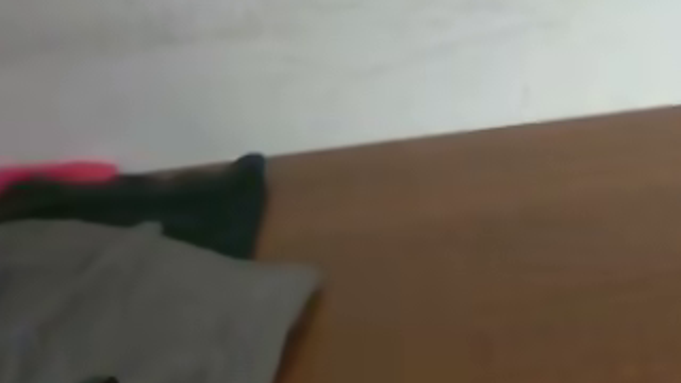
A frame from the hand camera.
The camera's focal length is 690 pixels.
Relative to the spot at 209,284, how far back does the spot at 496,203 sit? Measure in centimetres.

6.7 centimetres

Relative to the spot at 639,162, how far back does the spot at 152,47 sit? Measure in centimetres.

8.5 centimetres

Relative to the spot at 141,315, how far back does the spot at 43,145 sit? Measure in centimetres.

24.5 centimetres

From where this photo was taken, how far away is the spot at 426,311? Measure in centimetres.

41.4 centimetres

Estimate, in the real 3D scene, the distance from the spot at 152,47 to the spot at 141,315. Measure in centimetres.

27.8 centimetres

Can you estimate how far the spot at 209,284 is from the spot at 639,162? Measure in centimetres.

33.9 centimetres

